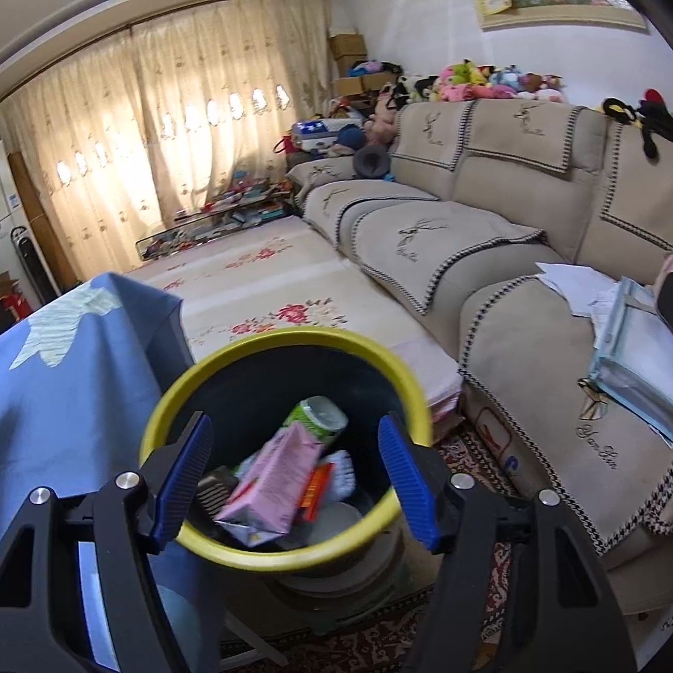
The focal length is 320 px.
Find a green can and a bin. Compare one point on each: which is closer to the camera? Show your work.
Green can: at (318, 414), depth: about 32.5 cm
Bin: at (282, 557), depth: about 15.3 cm
Compare the depths: 15.3 < 32.5
Answer: bin
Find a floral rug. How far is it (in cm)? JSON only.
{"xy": [272, 289], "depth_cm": 147.2}
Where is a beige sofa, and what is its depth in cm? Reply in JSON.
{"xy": [530, 289], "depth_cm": 59.6}
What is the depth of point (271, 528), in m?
0.206
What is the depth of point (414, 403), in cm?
22.5
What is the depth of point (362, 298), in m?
1.242
